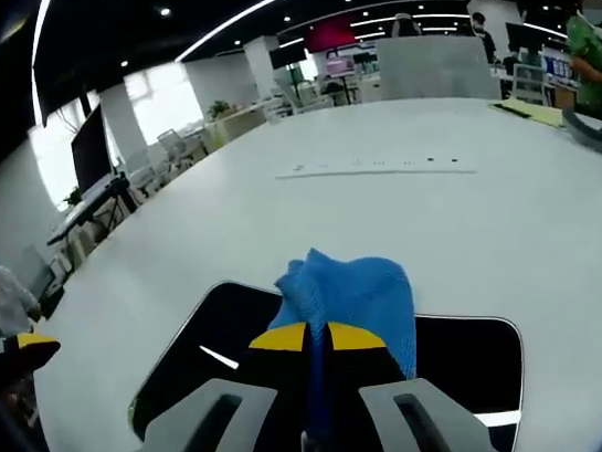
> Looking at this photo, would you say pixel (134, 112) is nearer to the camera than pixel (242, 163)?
Nope.
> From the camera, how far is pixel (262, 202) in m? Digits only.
0.31
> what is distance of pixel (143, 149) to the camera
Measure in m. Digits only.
3.62
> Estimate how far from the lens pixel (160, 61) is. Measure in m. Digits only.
3.46
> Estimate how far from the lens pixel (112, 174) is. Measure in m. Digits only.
0.49
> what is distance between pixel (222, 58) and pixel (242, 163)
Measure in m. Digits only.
6.30
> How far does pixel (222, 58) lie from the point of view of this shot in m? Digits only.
4.71
